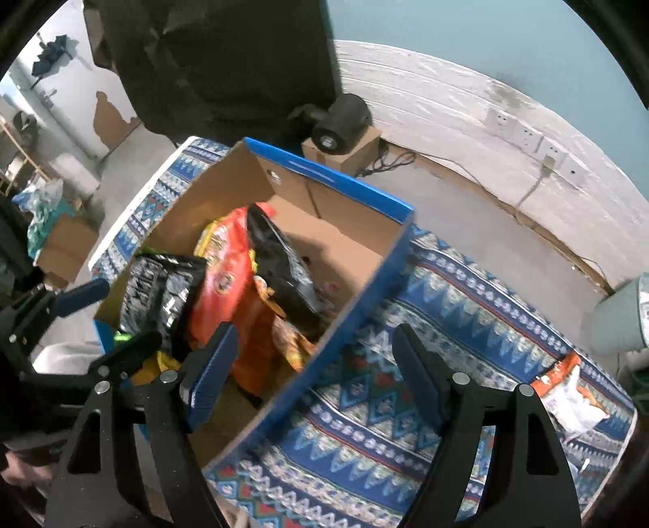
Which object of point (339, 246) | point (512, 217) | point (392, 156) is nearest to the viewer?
point (339, 246)

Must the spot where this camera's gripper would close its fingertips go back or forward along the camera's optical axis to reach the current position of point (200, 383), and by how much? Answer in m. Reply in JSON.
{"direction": "back", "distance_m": 0.057}

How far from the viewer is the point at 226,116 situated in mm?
522

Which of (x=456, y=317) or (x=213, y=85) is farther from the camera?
(x=213, y=85)

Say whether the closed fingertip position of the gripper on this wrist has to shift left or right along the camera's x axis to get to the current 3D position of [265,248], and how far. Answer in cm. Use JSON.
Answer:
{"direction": "left", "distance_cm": 3.6}

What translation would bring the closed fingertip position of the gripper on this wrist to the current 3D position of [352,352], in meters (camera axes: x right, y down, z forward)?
(0.038, 0.056, 0.116)

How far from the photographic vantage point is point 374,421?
21.2 cm

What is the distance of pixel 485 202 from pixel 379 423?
2.606 feet

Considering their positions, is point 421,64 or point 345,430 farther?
point 421,64

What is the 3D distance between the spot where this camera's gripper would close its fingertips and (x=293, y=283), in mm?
33

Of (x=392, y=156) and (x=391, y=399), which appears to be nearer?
(x=391, y=399)

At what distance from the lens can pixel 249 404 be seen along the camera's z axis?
0.25m

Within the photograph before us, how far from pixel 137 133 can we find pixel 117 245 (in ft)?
6.21

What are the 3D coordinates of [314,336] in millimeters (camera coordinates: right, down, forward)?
(0, 54, 180)

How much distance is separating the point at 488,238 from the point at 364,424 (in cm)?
70.7

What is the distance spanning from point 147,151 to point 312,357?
182.3 cm

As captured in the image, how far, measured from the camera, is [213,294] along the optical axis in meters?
0.19

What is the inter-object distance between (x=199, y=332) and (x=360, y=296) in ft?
0.47

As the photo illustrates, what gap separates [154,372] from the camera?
0.24 meters

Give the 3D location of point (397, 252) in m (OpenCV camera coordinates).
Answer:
(0.066, -0.008, 0.192)

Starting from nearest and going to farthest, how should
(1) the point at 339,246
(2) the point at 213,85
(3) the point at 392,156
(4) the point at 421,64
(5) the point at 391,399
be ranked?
(5) the point at 391,399, (1) the point at 339,246, (2) the point at 213,85, (4) the point at 421,64, (3) the point at 392,156

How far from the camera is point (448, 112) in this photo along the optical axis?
1.826ft

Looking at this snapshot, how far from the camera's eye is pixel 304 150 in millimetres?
793

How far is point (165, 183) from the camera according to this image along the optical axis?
44.3 centimetres

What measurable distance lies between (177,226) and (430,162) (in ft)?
2.74

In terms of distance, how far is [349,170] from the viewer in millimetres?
777

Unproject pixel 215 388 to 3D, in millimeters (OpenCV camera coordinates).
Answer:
(-38, 48, 82)
